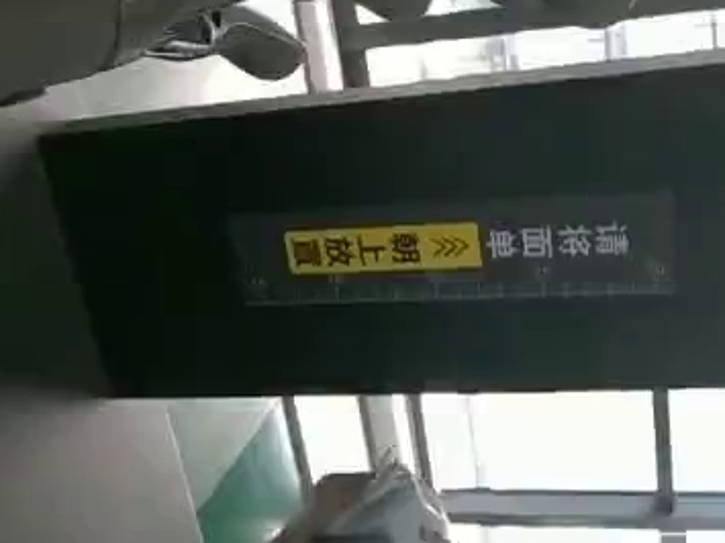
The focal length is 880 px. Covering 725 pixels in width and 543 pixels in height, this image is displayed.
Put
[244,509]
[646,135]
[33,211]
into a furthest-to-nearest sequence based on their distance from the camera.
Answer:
[244,509] → [33,211] → [646,135]

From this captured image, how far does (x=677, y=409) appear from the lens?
2.765 metres

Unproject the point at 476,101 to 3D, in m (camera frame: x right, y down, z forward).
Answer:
(0.049, -0.073, 0.367)

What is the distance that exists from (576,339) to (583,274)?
0.032m

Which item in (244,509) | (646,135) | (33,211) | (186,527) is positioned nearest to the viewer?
(646,135)

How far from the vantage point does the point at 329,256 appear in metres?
0.417

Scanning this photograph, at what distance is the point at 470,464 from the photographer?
340.5 centimetres

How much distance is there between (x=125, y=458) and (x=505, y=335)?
0.246m

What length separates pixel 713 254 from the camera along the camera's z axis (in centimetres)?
35.7

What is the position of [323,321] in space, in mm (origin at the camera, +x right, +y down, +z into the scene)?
(-18, 24, 431)

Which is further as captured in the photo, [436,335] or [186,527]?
[186,527]

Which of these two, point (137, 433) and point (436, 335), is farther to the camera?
point (137, 433)

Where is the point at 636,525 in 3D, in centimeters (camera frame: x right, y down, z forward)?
(92.2, 85.1, 292.1)

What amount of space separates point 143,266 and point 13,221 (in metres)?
0.065

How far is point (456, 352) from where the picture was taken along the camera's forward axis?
41.5 centimetres

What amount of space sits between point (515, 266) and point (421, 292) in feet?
0.153

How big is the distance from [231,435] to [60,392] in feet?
0.868

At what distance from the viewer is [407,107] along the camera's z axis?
1.241ft

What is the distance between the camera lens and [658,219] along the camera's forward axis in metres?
0.360

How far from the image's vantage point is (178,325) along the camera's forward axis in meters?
0.461

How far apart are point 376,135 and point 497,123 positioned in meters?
0.055

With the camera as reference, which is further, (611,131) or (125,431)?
(125,431)

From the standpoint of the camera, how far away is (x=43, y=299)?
456 millimetres
